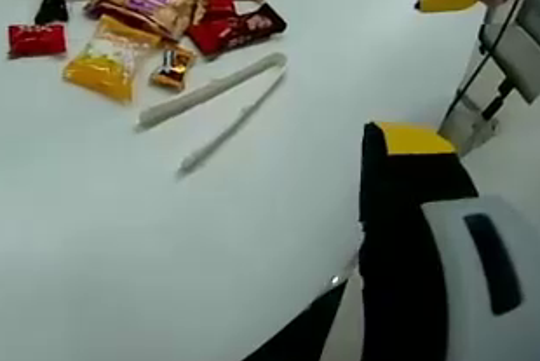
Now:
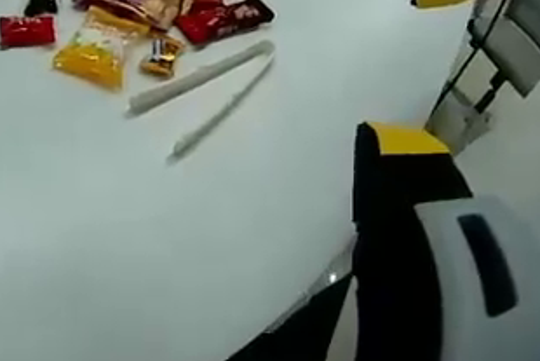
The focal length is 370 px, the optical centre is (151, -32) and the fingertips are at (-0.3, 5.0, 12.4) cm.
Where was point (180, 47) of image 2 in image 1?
[191, 59]
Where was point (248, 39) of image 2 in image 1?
[260, 50]
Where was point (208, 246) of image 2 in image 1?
[213, 259]
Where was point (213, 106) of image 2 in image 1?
[224, 120]
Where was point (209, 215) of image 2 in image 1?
[216, 229]
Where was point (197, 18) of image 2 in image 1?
[209, 28]
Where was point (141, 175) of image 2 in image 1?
[149, 188]
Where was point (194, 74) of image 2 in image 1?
[205, 87]
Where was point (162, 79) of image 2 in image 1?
[173, 92]
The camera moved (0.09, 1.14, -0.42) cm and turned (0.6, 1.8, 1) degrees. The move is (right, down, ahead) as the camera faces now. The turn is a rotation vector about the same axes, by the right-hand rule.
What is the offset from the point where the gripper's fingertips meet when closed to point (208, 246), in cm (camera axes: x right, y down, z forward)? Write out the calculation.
Same point in image 1: (213, 259)
Lens distortion: too large to triangulate
Depth by eye ~ 16.1 cm
Right of the camera ~ 3.1 cm
Down from the camera ~ 15.5 cm
Offset = (right, down, depth) - fingertips = (3.1, 15.5, 16.1) - (-0.3, 5.0, 12.4) = (3.4, 10.5, 3.7) cm
Between the fingers? no
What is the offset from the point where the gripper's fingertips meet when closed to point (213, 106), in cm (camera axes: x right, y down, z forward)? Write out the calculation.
Same point in image 1: (224, 120)
Lens distortion: too large to triangulate
Depth by eye ~ 25.4 cm
Right of the camera ~ 4.5 cm
Down from the camera ~ 10.0 cm
Offset = (right, down, depth) - fingertips = (4.5, 10.0, 25.4) - (-0.3, 5.0, 12.4) = (4.8, 5.0, 13.0) cm
Between the fingers? no
